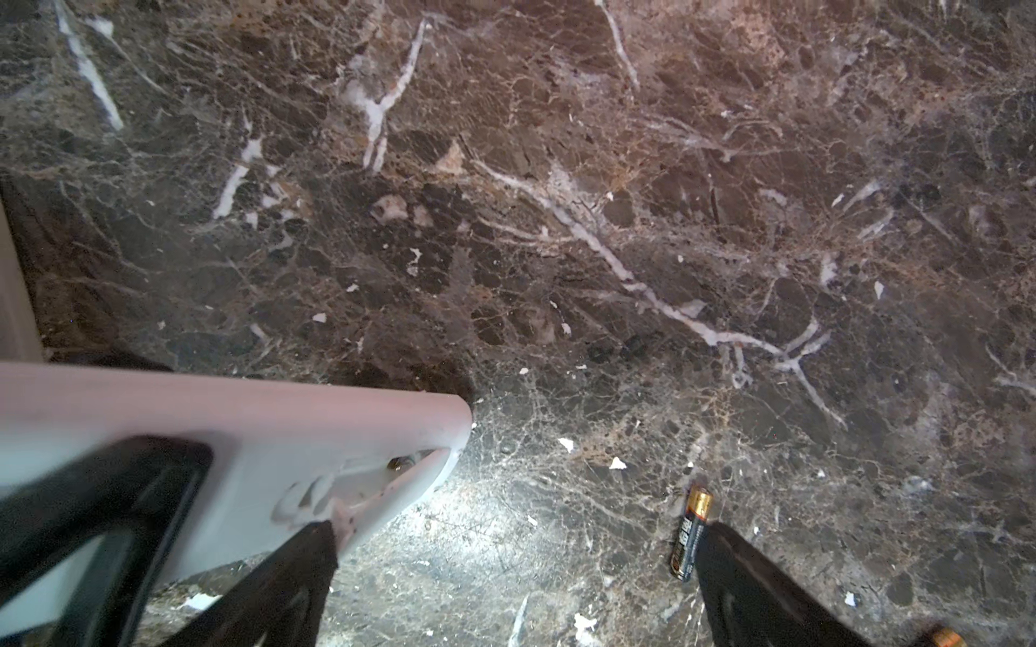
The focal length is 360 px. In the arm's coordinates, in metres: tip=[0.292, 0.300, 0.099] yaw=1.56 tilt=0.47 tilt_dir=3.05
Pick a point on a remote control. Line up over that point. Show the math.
Remote control: at (252, 426)
Going straight down, the gripper lands at: (502, 443)
Error right in the picture ~ -0.056 m
Error up in the picture ~ 0.032 m
Picture right, in the arm's axes = (cos(yaw), sin(yaw)) = (cos(1.56), sin(1.56)) = (0.011, 1.000)
Picture up, in the arm's axes = (-sin(yaw), cos(yaw)) = (-1.000, 0.011)
Move = error right * picture right + error up * picture up = -0.056 * (0.011, 1.000) + 0.032 * (-1.000, 0.011) = (-0.033, -0.056) m
Target = tip + move = (0.292, 0.300) + (-0.033, -0.056) = (0.259, 0.244) m
Distance to move = sqrt((-0.033)**2 + (-0.056)**2) = 0.065 m
Lined up before the move (within 0.02 m)? 0.065 >= 0.02, so no
